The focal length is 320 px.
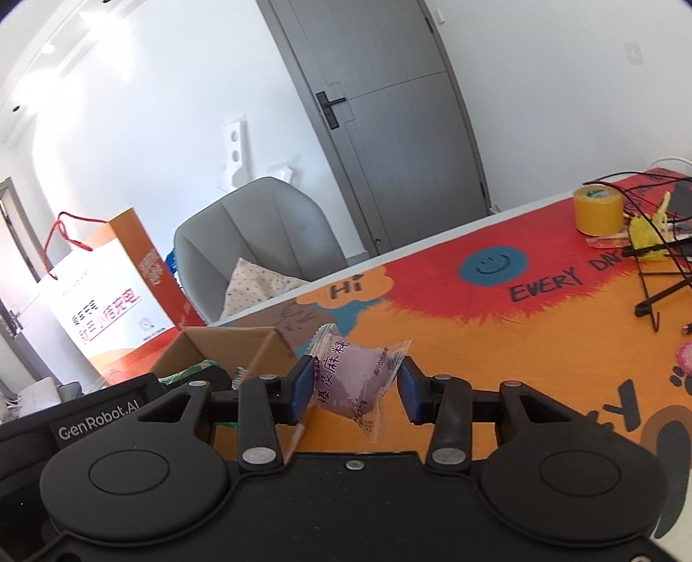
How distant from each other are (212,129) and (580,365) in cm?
199.1

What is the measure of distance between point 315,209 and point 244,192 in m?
0.243

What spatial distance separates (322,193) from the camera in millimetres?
1866

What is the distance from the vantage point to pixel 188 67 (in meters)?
1.393

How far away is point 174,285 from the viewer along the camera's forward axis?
49.0cm

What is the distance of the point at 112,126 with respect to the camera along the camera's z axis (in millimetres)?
1478

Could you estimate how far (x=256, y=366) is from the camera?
24.2cm

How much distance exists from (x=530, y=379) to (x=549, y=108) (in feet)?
3.482

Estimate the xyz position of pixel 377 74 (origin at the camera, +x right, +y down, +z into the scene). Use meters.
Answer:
(0.123, -1.179, 1.526)

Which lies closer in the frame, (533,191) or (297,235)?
(297,235)

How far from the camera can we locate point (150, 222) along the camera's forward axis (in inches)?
72.52

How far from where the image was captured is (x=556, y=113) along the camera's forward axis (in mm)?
822

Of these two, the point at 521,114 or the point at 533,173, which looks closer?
the point at 521,114

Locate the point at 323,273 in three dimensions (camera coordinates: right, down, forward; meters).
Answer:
(-0.096, -0.034, 0.980)

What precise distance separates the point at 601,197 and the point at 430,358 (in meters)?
0.324

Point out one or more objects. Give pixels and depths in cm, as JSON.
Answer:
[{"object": "yellow tape roll", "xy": [598, 210], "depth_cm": 33.0}, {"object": "orange mat", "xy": [497, 346], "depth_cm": 29.1}, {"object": "purple mochi packet", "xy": [355, 381], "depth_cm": 12.3}]

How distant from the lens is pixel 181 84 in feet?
4.717

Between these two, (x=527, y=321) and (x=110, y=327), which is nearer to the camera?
(x=527, y=321)
